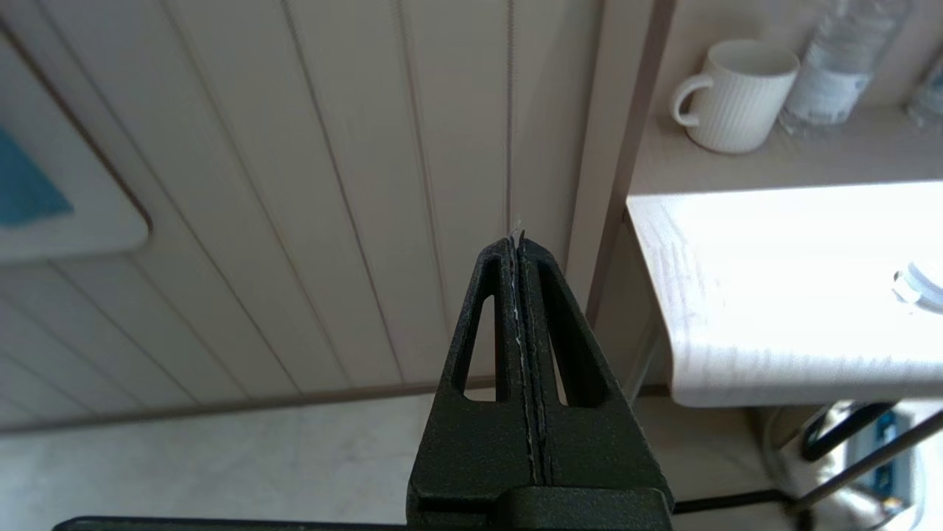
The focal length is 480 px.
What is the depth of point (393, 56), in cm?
58.2
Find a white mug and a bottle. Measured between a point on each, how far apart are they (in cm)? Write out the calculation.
White mug: at (741, 85), depth ≈ 49.8 cm
Bottle: at (859, 26), depth ≈ 50.0 cm
Difference in the image plane ≈ 14.0 cm
Depth difference = 50.0 - 49.8 = 0.2 cm
Straight-line distance = sqrt(difference in the image plane^2 + depth difference^2) = sqrt(14.0^2 + 0.2^2) = 14.0 cm
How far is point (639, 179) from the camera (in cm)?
52.3
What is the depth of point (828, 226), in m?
0.46
